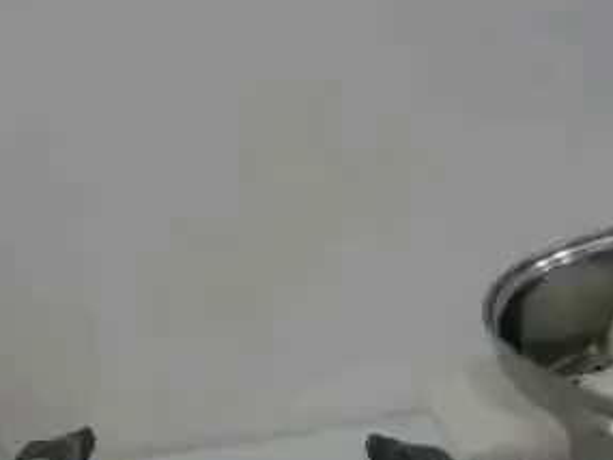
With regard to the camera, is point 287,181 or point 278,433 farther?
point 278,433

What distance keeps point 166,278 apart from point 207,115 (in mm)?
169

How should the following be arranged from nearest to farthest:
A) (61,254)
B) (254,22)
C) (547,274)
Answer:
(547,274), (254,22), (61,254)

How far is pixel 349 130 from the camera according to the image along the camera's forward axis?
675mm

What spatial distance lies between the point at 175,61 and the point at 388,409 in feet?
1.336

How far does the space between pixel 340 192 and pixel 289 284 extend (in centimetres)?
10.5

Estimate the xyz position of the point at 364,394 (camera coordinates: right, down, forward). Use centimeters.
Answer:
(5.7, 17.0, 73.9)

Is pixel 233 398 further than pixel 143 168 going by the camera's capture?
Yes

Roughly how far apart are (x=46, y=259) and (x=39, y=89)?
6.73 inches

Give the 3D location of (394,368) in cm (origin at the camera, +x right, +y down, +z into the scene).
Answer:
(8.7, 14.1, 73.2)

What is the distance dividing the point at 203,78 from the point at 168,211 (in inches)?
5.21

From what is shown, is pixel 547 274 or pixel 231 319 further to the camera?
pixel 231 319

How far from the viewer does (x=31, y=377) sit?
0.734 metres

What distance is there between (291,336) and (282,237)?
0.104 m

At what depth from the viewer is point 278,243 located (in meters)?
0.701

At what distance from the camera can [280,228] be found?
69.8cm

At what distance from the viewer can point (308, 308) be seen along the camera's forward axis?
2.352 ft

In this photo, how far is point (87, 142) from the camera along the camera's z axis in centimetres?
67.6

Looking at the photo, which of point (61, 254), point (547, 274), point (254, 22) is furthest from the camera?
point (61, 254)

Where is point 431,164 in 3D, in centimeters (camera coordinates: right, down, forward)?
(11.2, -5.9, 68.3)

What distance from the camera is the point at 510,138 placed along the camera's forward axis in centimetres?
67.8

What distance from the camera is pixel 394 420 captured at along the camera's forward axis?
2.407 feet

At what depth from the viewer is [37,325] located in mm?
720
